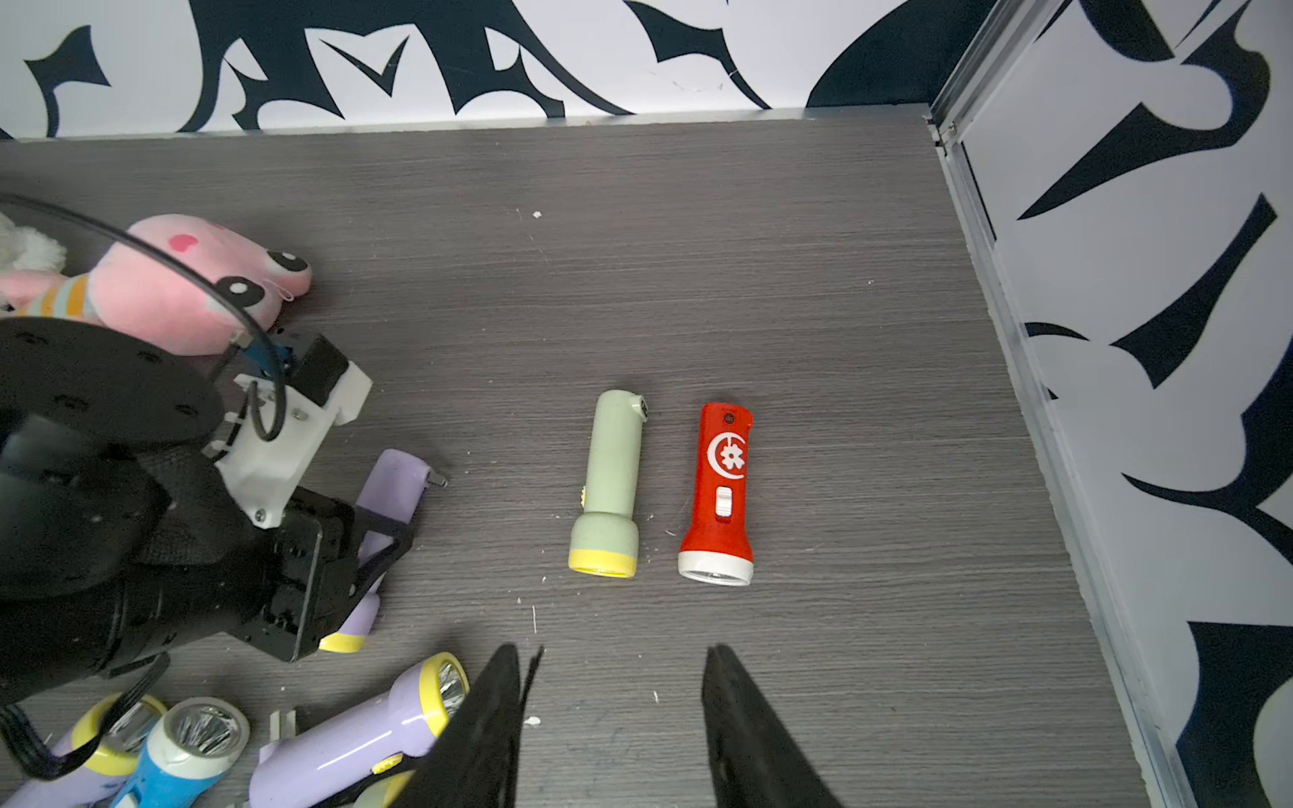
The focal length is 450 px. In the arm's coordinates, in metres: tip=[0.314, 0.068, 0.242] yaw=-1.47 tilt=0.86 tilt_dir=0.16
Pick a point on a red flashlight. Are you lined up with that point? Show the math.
Red flashlight: pixel (716, 559)
Going straight down, the gripper lands at: (645, 627)
Gap right in the image ≈ 0.044 m
Gap up in the image ≈ 0.038 m
Image right, in the arm's axes = (cos(yaw), sin(yaw)) = (cos(-1.47), sin(-1.47)) = (0.101, -0.995)
Image up, in the arm's axes = (-sin(yaw), cos(yaw)) = (0.995, 0.101)
Move = gap right × image right + gap up × image up = 0.044 × (0.101, -0.995) + 0.038 × (0.995, 0.101) = (0.042, -0.040) m
Target = tip + move = (0.314, 0.068) + (0.042, -0.040) = (0.356, 0.028) m
Distance to move = √(0.042² + (-0.040)²) = 0.058 m
Lined up (within 0.02 m)? 0.058 ≥ 0.02, so no
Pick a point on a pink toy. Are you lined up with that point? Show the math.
Pink toy: pixel (128, 295)
Going straight down, the gripper lands at: (645, 627)
Gap right in the image ≈ -0.347 m
Gap up in the image ≈ 0.190 m
Image right, in the arm's axes = (cos(yaw), sin(yaw)) = (cos(-1.47), sin(-1.47)) = (0.101, -0.995)
Image up, in the arm's axes = (-sin(yaw), cos(yaw)) = (0.995, 0.101)
Move = gap right × image right + gap up × image up = -0.347 × (0.101, -0.995) + 0.190 × (0.995, 0.101) = (0.154, 0.364) m
Target = tip + move = (0.314, 0.068) + (0.154, 0.364) = (0.468, 0.432) m
Distance to move = √(0.154² + 0.364²) = 0.395 m
Lined up (within 0.02 m)? 0.395 ≥ 0.02, so no
